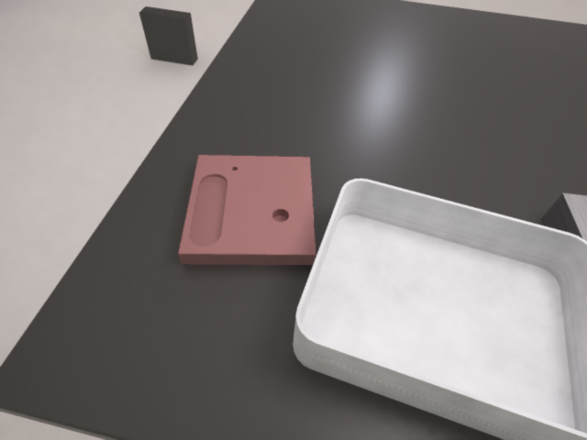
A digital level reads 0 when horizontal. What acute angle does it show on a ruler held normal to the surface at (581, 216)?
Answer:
90 deg
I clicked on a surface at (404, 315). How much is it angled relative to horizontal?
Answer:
0 deg
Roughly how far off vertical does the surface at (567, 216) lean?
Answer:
1 deg
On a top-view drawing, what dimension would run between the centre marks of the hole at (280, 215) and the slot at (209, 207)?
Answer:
74 millimeters
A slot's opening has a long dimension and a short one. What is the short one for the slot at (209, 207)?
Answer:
31 millimeters
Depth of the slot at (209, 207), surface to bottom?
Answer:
4 millimeters
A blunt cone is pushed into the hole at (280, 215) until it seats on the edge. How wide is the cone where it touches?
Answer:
17 millimeters
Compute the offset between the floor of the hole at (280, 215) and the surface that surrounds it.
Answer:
11 millimeters
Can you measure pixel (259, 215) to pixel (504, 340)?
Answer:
251 millimeters
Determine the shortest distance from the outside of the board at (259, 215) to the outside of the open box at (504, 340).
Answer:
5 millimeters
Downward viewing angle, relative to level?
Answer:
51 deg
